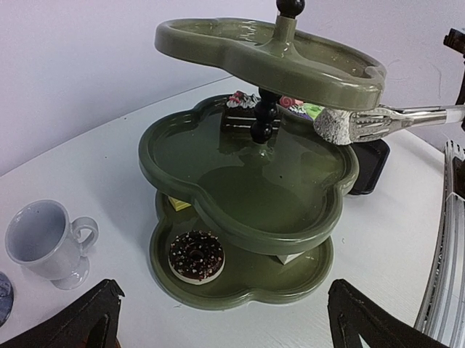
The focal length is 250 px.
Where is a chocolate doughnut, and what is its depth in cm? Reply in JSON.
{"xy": [196, 259], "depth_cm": 27.7}
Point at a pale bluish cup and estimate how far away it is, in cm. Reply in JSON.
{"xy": [42, 243], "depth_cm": 24.5}
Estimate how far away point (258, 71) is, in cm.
12.0
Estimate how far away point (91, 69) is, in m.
0.451
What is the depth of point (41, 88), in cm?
38.4
